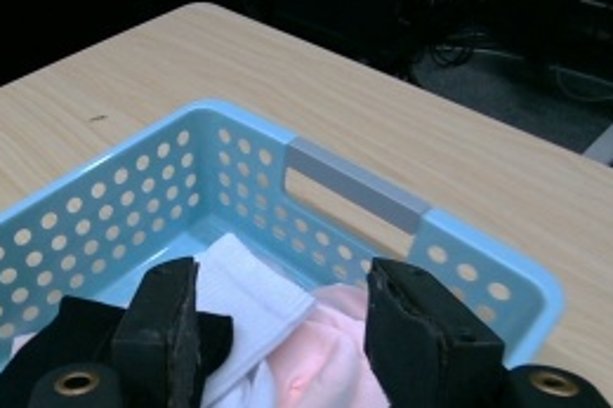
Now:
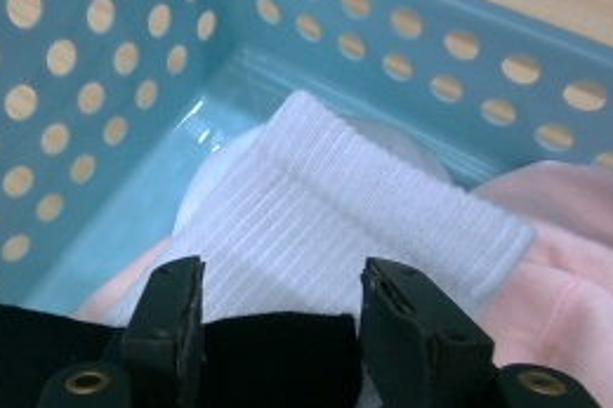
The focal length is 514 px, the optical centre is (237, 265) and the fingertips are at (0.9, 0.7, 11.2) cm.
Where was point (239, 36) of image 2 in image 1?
[208, 207]
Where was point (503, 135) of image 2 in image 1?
[320, 268]
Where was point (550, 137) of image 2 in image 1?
[338, 271]
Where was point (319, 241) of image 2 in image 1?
[228, 298]
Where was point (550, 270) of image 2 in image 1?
[330, 327]
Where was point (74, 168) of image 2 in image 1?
[115, 250]
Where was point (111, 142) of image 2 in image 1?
[135, 243]
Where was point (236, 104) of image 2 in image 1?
[201, 240]
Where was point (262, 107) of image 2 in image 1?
[212, 241]
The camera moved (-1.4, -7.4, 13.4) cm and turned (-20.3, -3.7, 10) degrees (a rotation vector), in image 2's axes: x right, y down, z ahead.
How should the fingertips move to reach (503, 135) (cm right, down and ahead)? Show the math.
Match in image 1: (320, 268)
Lens distortion: small
Corrected for the turn = (320, 268) rotated by (20.3, 3.7, -10) degrees = (344, 59)
Shift in x = 344 - 503 = -159 px
Pixels from centre = 344 - 237 = 107 px
Depth = (focal length * move right - pixels from centre * move ahead) / shift = (514 * (-1.4) - 107 * 13.4) / (-159) = (-719.6 - 1433.8) / (-159) = -2153.4 / (-159) = 13.5 cm
Right of the camera = (x - centre x) * depth / focal length = (503 - 237) * 13.5 / 514 = 7.0 cm
Down from the camera = (y - centre y) * depth / focal length = (135 - 265) * 13.5 / 514 = -3.4 cm
Offset = (right, down, depth) - fingertips = (7.0, -3.4, 13.5) - (0.9, 0.7, 11.2) = (6.1, -4.1, 2.3) cm
Between the fingers? no
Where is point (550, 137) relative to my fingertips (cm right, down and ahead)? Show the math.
Match in image 1: (338, 271)
Lens distortion: small
Corrected for the turn = (338, 271) rotated by (20.3, 3.7, -10) degrees = (364, 58)
Shift in x = 364 - 550 = -186 px
Pixels from centre = 364 - 237 = 127 px
Depth = (focal length * move right - pixels from centre * move ahead) / shift = (514 * (-1.4) - 127 * 13.4) / (-186) = (-719.6 - 1701.8) / (-186) = -2421.4 / (-186) = 13.0 cm
Right of the camera = (x - centre x) * depth / focal length = (550 - 237) * 13.0 / 514 = 7.9 cm
Down from the camera = (y - centre y) * depth / focal length = (137 - 265) * 13.0 / 514 = -3.2 cm
Offset = (right, down, depth) - fingertips = (7.9, -3.2, 13.0) - (0.9, 0.7, 11.2) = (7.0, -3.9, 1.8) cm
Between the fingers? no
